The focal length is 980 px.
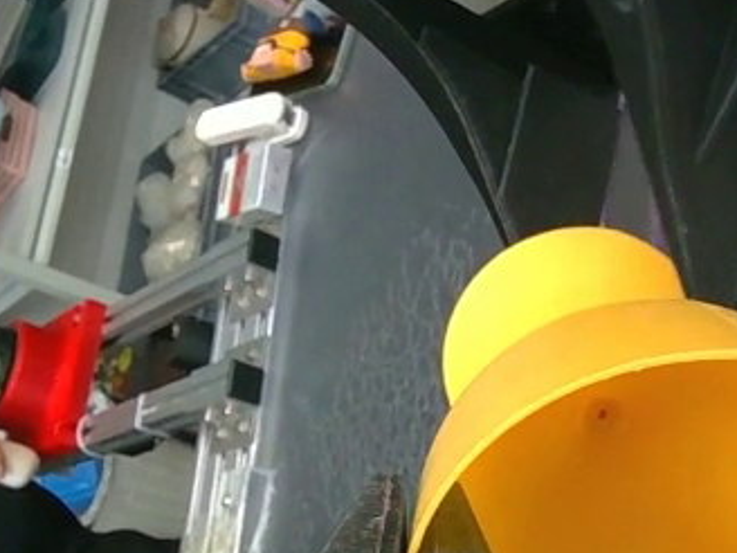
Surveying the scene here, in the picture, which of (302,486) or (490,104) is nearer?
(490,104)

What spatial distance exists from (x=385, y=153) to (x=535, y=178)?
0.464 m

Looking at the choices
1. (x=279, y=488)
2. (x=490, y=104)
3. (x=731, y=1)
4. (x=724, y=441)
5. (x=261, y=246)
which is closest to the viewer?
(x=724, y=441)

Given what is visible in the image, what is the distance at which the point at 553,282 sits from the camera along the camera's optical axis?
10.17 inches

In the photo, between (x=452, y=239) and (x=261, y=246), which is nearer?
(x=452, y=239)

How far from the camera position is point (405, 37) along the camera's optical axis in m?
0.273

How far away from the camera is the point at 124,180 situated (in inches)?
98.25

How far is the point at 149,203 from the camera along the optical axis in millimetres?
2529

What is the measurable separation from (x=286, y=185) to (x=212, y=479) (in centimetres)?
25.3

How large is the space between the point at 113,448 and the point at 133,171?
169.5 centimetres

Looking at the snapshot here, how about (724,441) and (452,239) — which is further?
(452,239)

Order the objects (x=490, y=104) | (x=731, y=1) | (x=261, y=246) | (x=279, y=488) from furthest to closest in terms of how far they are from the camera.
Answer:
1. (x=261, y=246)
2. (x=279, y=488)
3. (x=490, y=104)
4. (x=731, y=1)

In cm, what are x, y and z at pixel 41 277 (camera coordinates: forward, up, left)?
(200.6, -0.7, 64.2)

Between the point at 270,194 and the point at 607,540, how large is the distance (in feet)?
2.221

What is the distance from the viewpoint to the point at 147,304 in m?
0.932

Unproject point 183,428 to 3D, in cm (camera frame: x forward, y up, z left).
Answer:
(83.0, -12.9, 15.4)

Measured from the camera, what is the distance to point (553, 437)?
0.185 m

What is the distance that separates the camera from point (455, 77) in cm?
27.6

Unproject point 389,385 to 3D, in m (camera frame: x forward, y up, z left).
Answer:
(0.640, -0.072, -0.015)

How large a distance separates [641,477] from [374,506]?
75 millimetres

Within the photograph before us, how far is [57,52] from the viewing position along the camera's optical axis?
2.335 meters

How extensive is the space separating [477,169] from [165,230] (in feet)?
7.309

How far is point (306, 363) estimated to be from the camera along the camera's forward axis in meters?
0.726
